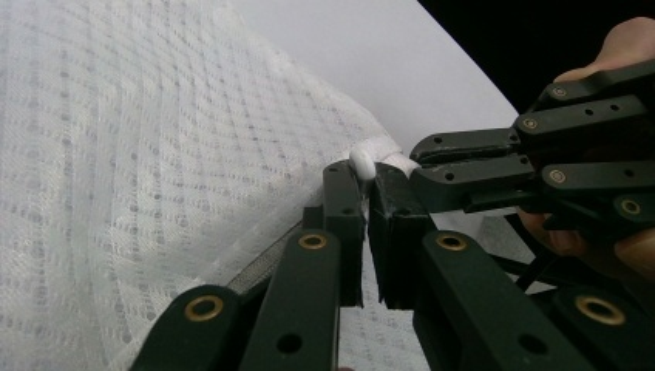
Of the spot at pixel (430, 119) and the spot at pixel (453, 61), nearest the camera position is the spot at pixel (430, 119).
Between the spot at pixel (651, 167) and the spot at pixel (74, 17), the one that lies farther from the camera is the spot at pixel (74, 17).
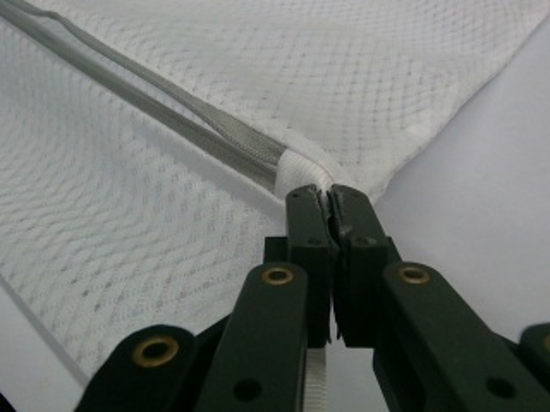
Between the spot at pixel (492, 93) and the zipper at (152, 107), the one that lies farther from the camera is the spot at pixel (492, 93).
